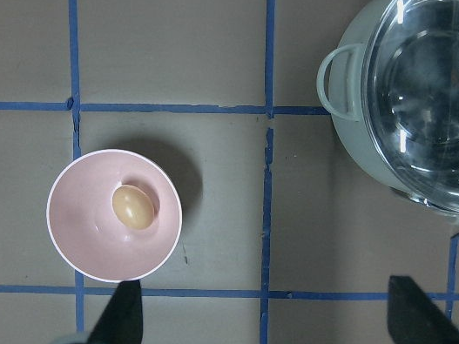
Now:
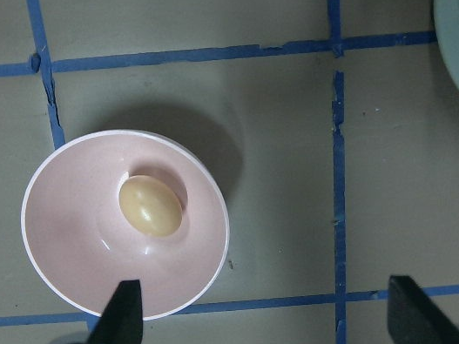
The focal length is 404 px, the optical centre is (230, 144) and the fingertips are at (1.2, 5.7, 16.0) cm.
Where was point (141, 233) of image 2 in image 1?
[123, 225]
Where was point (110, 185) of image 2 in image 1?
[107, 189]
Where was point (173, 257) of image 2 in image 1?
[142, 244]
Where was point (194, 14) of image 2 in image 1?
[178, 82]
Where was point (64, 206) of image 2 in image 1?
[74, 201]
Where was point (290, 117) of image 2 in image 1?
[236, 155]
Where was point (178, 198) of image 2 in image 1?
[153, 205]
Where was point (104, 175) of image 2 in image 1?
[104, 182]
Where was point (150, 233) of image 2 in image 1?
[130, 226]
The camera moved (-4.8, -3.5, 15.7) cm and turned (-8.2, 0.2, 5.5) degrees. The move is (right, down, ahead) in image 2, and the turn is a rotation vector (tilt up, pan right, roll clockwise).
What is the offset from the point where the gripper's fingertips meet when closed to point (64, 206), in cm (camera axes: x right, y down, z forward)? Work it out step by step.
In image 1: (74, 201)
Lens distortion: small
Corrected for the turn = (74, 201) rotated by (8.2, -0.2, -5.5) degrees = (78, 157)
Parallax in y = 157 - 206 = -49 px
Pixels from centre = 157 - 144 = 13 px
Depth = (focal length * move down - pixels from centre * move ahead) / parallax = (404 * (-3.5) - 13 * 15.7) / (-49) = (-1414 - 204.1) / (-49) = -1618.1 / (-49) = 33.0 cm
Right of the camera = (x - centre x) * depth / focal length = (64 - 230) * 33.0 / 404 = -13.6 cm
Down from the camera = (y - centre y) * depth / focal length = (206 - 144) * 33.0 / 404 = 5.1 cm
From the fingertips = (right, down, depth) - fingertips = (-13.6, 5.1, 33.0) - (1.2, 5.7, 16.0) = (-14.8, -0.6, 17.0) cm
Is that point where the fingertips would close? no
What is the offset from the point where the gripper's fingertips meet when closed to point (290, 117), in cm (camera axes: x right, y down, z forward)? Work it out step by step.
In image 1: (236, 155)
Lens distortion: small
Corrected for the turn = (236, 155) rotated by (8.2, -0.2, -5.5) degrees = (233, 96)
Parallax in x = 233 - 290 = -57 px
Pixels from centre = 233 - 230 = 3 px
Depth = (focal length * move right - pixels from centre * move ahead) / parallax = (404 * (-4.8) - 3 * 15.7) / (-57) = (-1939.2 - 47.1) / (-57) = -1986.3 / (-57) = 34.8 cm
Right of the camera = (x - centre x) * depth / focal length = (290 - 230) * 34.8 / 404 = 5.2 cm
Down from the camera = (y - centre y) * depth / focal length = (117 - 144) * 34.8 / 404 = -2.3 cm
From the fingertips = (right, down, depth) - fingertips = (5.2, -2.3, 34.8) - (1.2, 5.7, 16.0) = (4.0, -8.0, 18.8) cm
Is that point where the fingertips would close? no
